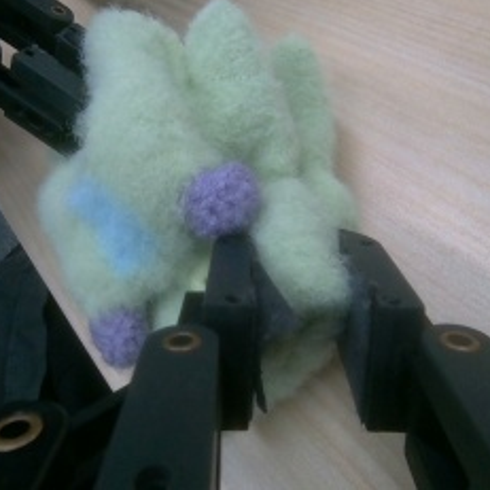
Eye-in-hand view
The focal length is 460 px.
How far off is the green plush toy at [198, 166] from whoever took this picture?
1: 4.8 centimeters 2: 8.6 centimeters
2: 8.6 centimeters
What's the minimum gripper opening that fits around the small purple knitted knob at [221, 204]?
1.4 centimeters
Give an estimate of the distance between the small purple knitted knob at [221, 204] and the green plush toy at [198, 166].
0.9 centimeters
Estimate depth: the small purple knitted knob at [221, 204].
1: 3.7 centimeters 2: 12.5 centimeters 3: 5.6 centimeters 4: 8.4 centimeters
4: 8.4 centimeters
